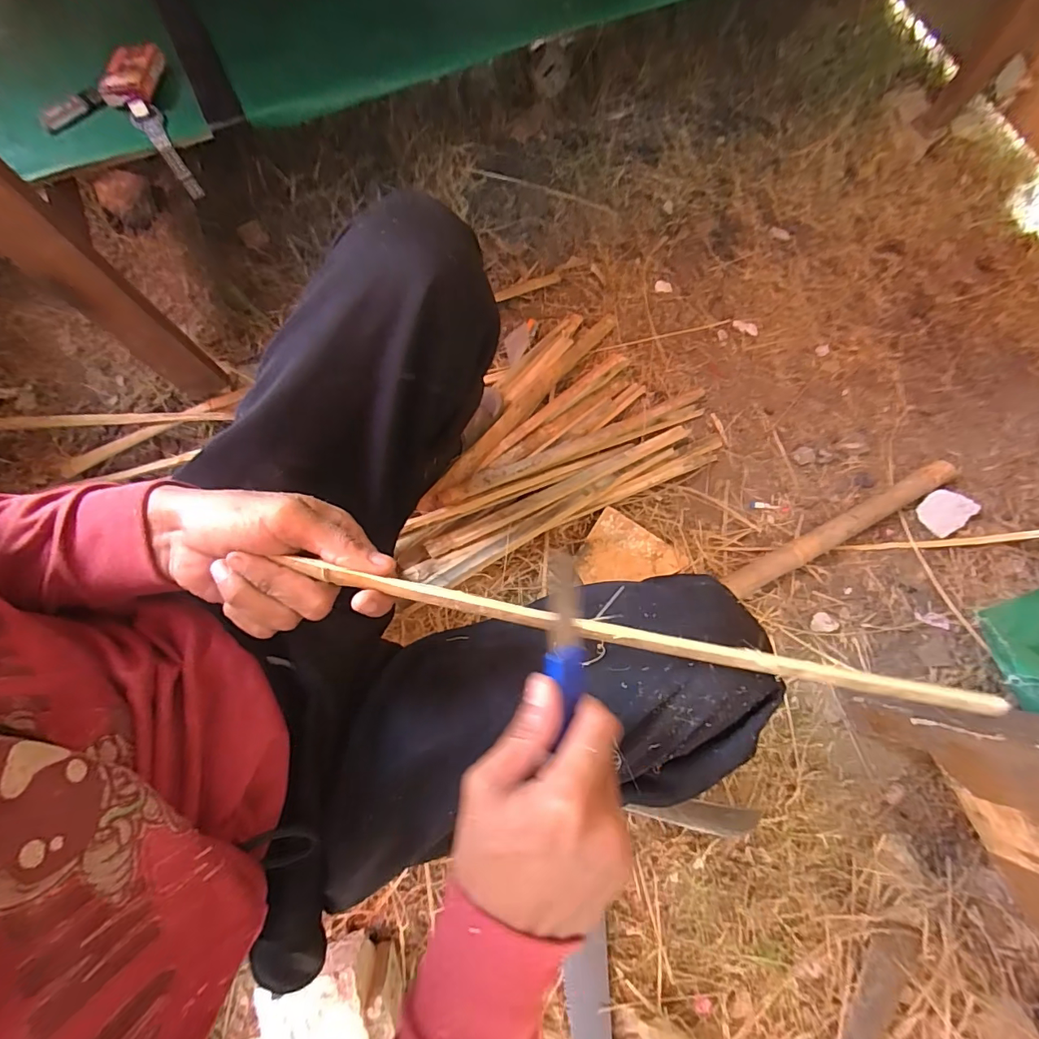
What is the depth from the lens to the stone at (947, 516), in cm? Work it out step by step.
Opposite edges: (931, 533), (970, 498)
Physical span across the view ≈ 8.7 cm
Apparent span = √((970 − 931)² + (533 − 498)²) = 52 px
Focal length ≈ 470 px
Distance from the camera = focal length × physical span / apparent span = 470 × 8.7 / 52 = 78.6 cm
